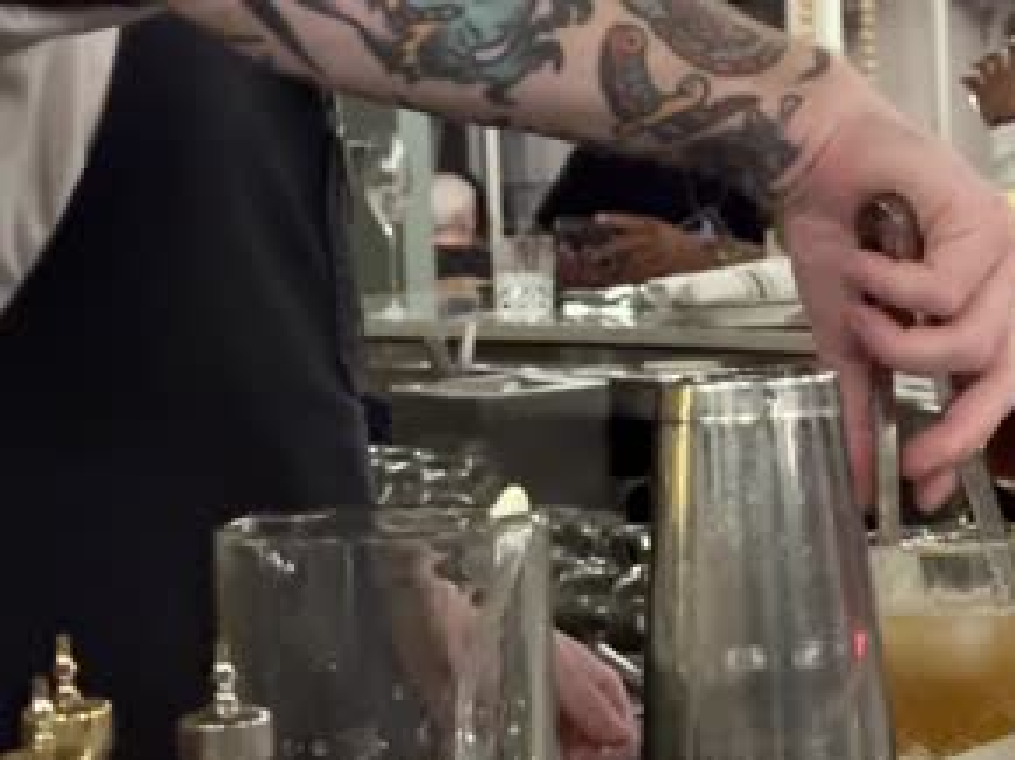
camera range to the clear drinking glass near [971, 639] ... 1.7 m
